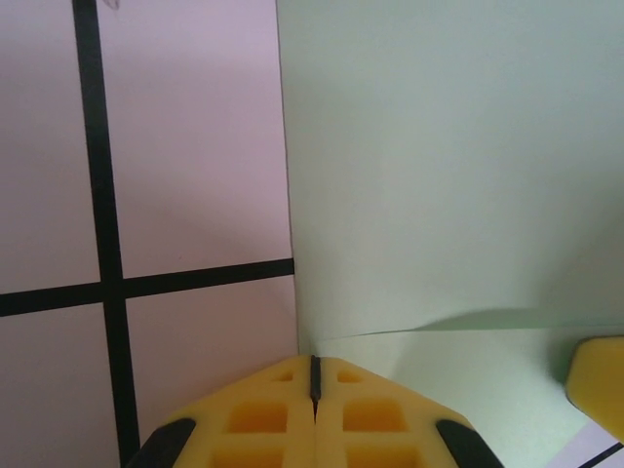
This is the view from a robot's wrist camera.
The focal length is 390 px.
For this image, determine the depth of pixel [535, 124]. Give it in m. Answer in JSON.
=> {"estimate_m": 0.136}
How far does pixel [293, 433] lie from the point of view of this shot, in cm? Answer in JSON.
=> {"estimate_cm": 6.1}
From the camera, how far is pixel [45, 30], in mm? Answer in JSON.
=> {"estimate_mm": 69}
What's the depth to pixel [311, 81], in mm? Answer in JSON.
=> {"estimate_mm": 93}
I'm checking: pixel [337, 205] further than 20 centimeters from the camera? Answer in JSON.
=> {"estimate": false}
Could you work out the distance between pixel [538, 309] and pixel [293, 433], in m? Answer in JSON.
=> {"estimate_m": 0.119}
